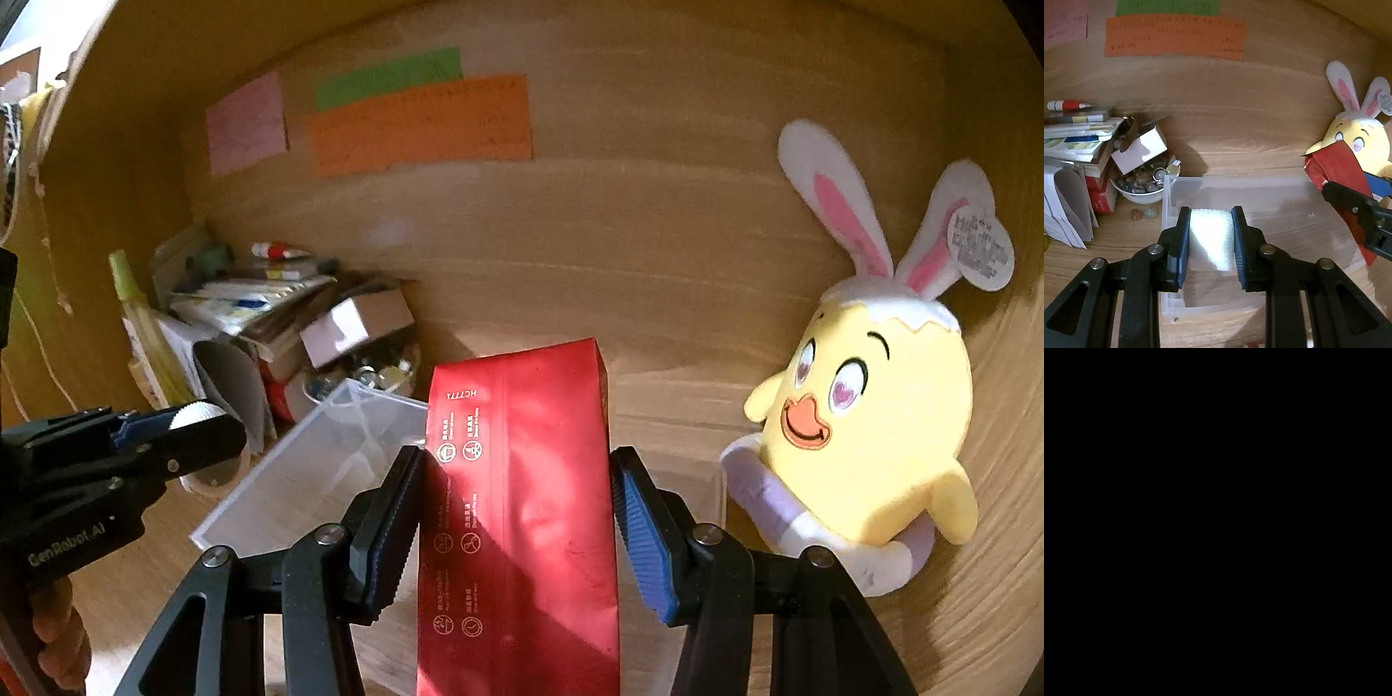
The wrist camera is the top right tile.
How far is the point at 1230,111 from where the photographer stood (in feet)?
1.026

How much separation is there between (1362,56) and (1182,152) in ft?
1.432

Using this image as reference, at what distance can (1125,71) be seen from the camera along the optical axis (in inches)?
9.07

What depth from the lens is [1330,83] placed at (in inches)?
11.90

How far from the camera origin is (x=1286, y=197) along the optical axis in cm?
30.2

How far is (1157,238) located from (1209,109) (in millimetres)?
213

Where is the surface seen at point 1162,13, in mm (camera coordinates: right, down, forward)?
(-75, -217, 189)

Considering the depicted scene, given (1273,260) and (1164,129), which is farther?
(1164,129)

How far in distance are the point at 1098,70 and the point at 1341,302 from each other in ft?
1.116

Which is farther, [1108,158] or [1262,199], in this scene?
[1262,199]

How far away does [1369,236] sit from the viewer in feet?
0.314

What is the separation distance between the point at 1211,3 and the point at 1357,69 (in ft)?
1.060

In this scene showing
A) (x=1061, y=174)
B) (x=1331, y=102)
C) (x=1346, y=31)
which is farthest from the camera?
(x=1331, y=102)

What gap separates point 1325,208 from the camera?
12.97 inches

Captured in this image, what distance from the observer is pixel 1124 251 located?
0.735 ft

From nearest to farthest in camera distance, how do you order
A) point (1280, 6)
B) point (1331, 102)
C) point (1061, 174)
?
point (1061, 174) → point (1280, 6) → point (1331, 102)

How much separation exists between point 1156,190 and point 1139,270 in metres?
0.194

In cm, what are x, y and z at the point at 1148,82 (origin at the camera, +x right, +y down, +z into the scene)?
(-10.1, -13.5, 25.0)

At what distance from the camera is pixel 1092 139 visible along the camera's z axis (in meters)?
0.178

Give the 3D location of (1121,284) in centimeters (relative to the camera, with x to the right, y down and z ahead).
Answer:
(-3.9, 4.6, 6.3)

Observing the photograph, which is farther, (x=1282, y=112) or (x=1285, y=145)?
(x=1285, y=145)

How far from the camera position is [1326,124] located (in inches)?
14.64

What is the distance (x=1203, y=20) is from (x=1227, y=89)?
11.8 centimetres
